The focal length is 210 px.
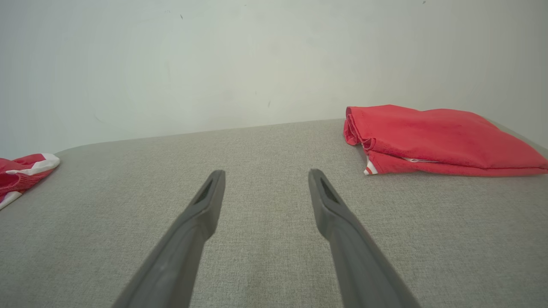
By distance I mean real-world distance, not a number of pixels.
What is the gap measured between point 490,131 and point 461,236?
0.177 metres

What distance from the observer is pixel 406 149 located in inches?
9.45

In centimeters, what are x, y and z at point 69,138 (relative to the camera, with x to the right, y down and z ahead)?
(-71.3, -4.4, 70.7)

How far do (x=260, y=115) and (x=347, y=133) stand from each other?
32.0 cm

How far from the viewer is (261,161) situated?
30.8cm

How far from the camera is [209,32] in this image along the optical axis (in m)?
0.513

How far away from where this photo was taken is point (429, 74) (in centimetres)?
51.4

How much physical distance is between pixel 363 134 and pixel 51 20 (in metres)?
0.835

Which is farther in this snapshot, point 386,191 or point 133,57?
point 133,57

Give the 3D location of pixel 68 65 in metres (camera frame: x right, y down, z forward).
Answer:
(-0.598, -0.251, 0.583)

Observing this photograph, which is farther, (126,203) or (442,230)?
(126,203)

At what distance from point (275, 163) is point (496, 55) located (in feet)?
2.003

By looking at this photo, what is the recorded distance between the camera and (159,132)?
26.10 inches

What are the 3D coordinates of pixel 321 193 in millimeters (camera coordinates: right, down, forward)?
(21, 18, 91)

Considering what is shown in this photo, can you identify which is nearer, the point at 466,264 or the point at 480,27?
the point at 466,264

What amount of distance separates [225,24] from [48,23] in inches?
19.91

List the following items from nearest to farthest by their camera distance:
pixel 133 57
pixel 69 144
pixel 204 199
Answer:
pixel 204 199 < pixel 133 57 < pixel 69 144

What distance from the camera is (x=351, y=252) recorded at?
0.066m

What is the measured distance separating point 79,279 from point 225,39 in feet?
1.715

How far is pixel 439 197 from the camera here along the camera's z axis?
21.4 cm

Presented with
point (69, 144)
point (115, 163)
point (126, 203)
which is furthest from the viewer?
point (69, 144)

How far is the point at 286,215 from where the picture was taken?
0.717 ft

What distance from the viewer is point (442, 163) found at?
0.240m
